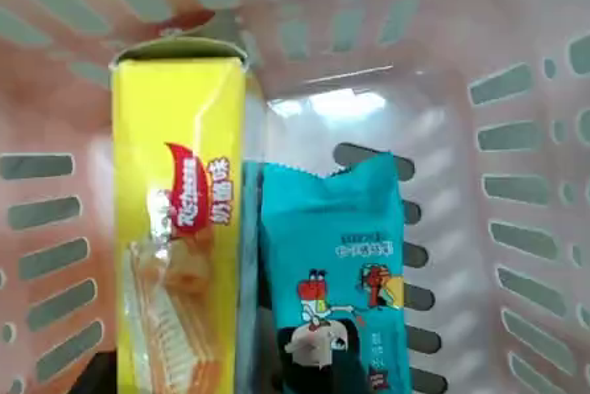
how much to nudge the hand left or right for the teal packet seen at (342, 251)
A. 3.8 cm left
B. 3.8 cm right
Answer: B.
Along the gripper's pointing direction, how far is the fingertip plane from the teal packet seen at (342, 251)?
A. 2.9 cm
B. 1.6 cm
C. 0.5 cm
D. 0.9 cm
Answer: A.
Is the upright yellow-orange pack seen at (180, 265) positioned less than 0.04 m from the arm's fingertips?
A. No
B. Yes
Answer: A.
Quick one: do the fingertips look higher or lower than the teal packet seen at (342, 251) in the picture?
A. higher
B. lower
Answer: B.
